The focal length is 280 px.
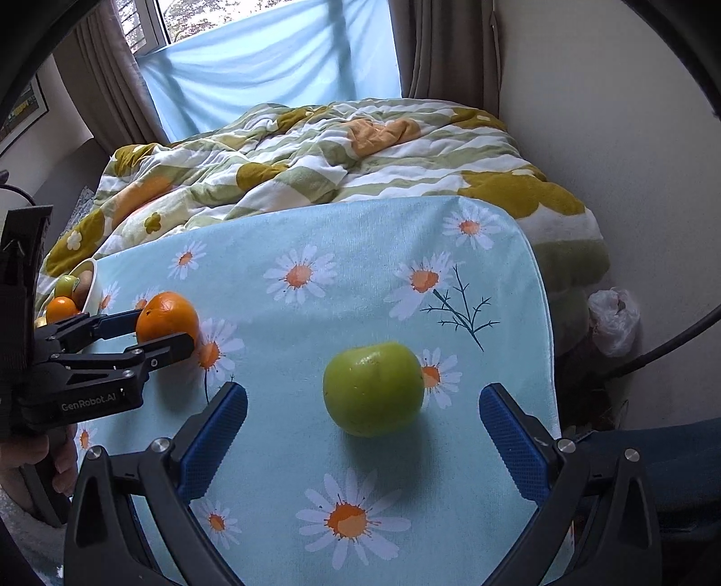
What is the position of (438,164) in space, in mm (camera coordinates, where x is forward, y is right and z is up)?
(598, 190, 354)

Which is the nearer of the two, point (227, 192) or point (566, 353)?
point (566, 353)

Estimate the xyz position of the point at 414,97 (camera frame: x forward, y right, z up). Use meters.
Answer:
(0.975, 0.242, 0.957)

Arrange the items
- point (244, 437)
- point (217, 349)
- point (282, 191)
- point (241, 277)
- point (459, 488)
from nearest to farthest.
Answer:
1. point (459, 488)
2. point (244, 437)
3. point (217, 349)
4. point (241, 277)
5. point (282, 191)

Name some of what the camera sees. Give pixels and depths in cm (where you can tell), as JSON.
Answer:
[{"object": "white plastic bag", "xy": [615, 320]}, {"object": "orange", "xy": [166, 316], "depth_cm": 16.4}, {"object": "rumpled flowered quilt", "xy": [315, 167], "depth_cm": 55.0}, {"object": "green apple", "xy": [373, 387], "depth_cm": 12.0}]

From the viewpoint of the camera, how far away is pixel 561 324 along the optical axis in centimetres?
41.2

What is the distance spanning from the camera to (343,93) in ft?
3.523

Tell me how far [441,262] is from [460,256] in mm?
18

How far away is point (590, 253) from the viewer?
0.306m

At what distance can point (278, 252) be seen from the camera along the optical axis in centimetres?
23.8

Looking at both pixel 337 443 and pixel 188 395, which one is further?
pixel 188 395

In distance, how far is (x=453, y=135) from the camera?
64.9 centimetres

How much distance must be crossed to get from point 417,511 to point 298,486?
7.1 centimetres

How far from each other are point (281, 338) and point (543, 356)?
170 mm

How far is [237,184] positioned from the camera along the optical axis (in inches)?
23.95

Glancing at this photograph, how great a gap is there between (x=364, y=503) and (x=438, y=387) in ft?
0.273

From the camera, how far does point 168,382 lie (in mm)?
182

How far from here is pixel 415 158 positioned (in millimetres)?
627
